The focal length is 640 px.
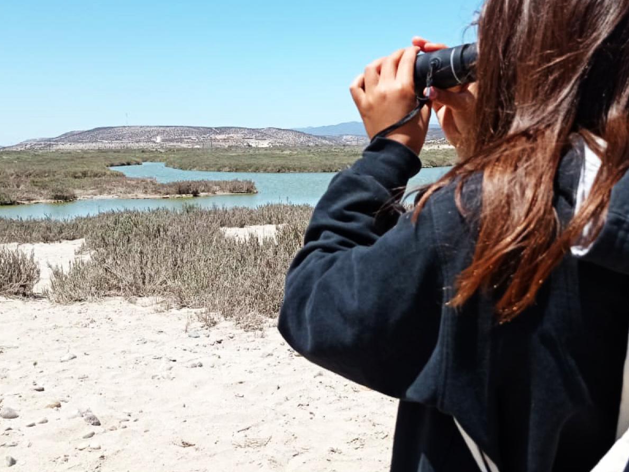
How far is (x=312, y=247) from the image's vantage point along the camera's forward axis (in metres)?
0.97

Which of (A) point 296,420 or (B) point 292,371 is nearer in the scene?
(A) point 296,420

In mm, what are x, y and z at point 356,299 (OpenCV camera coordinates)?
(56, 83, 843)

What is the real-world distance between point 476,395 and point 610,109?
403mm

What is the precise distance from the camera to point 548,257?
0.73m

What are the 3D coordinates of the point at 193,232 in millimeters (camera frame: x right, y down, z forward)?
(-1848, -52, 9914)

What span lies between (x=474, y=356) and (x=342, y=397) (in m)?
3.64

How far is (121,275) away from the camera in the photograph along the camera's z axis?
7293mm

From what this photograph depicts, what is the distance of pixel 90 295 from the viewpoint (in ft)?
23.2

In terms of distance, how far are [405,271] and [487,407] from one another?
0.67ft

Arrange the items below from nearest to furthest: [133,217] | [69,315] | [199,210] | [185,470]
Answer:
1. [185,470]
2. [69,315]
3. [133,217]
4. [199,210]

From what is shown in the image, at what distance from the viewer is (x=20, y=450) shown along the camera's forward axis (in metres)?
3.60

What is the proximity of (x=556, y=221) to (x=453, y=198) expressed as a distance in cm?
12

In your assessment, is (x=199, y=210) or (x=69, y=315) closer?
(x=69, y=315)

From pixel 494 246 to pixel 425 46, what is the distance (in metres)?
0.53

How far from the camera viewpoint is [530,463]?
835mm

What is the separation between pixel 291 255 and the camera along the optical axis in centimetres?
780

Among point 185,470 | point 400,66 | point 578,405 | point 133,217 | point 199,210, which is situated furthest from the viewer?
point 199,210

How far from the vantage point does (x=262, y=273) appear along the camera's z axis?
7.03 m

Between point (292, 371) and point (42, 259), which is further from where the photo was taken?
point (42, 259)

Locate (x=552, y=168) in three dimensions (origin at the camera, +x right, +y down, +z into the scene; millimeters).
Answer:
(278, -79, 743)

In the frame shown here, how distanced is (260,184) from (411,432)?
36.8 meters

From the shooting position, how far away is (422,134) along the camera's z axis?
103 cm
